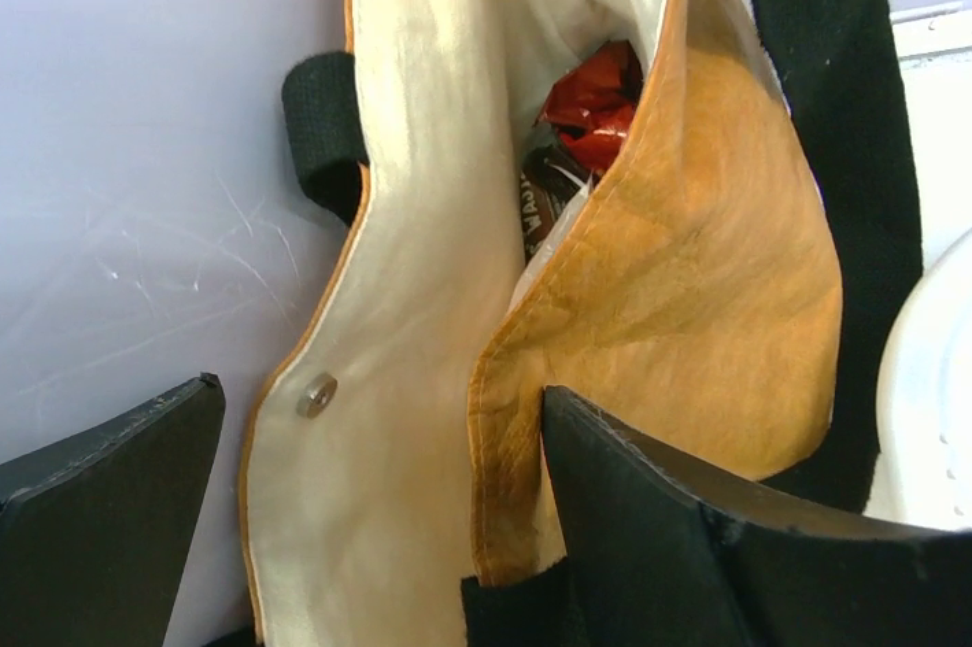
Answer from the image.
remaining stroke from the gripper tips to the canvas tote located at 698,307: 3.5 cm
lateral correction for the canvas tote located at 698,307: right
